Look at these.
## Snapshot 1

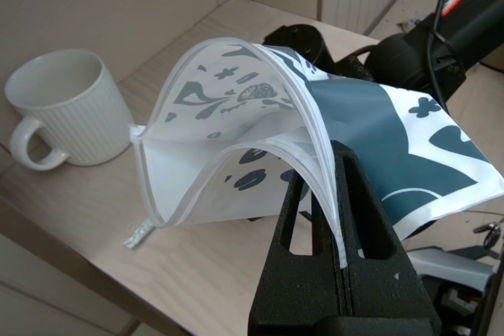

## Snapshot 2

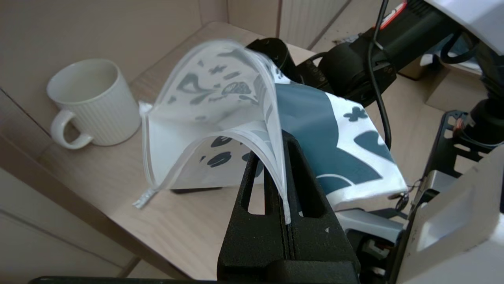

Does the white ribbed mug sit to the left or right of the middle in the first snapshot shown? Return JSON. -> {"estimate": "left"}
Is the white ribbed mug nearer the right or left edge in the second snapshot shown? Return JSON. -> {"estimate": "left"}
